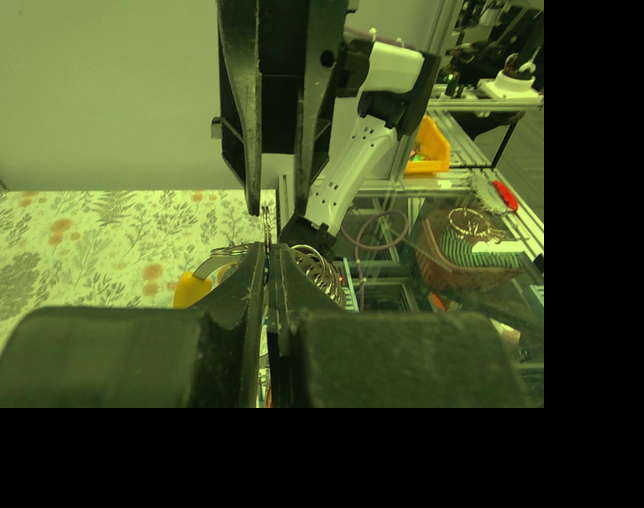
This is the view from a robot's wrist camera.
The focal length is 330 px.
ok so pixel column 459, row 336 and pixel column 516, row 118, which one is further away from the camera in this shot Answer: pixel column 516, row 118
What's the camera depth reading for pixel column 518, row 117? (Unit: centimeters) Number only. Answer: 143.3
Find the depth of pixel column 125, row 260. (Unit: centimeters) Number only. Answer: 65.4
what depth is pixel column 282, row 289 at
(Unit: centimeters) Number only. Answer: 8.9
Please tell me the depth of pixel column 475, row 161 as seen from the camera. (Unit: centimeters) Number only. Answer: 92.5
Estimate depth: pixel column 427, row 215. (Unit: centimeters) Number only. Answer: 76.2
